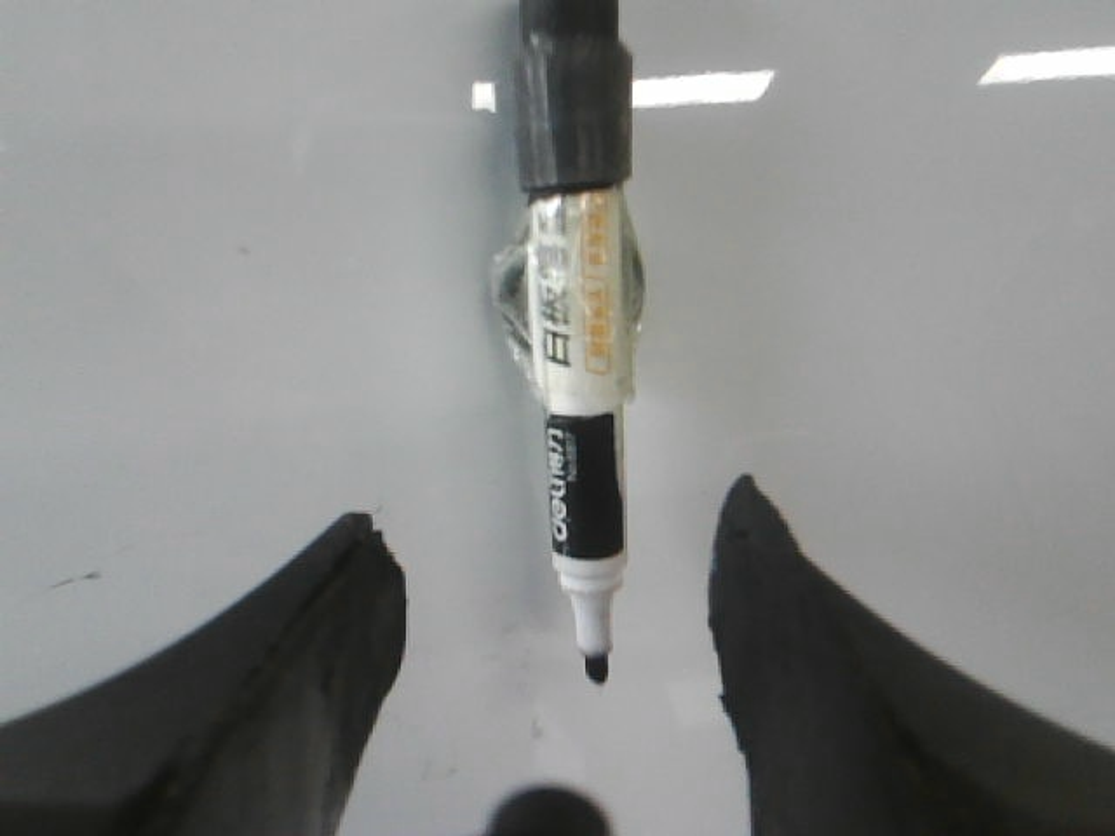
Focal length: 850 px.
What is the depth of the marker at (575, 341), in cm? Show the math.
Real span ≈ 1.7 cm
Edges: (529, 343), (632, 339)
Span in the image = √((632 − 529)² + (343 − 339)²) = 103 px
Distance = focal length × real span / span in the image = 850 × 1.7 / 103 = 14.0 cm
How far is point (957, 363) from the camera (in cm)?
18.7
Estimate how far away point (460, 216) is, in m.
0.163
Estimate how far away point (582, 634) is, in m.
0.156
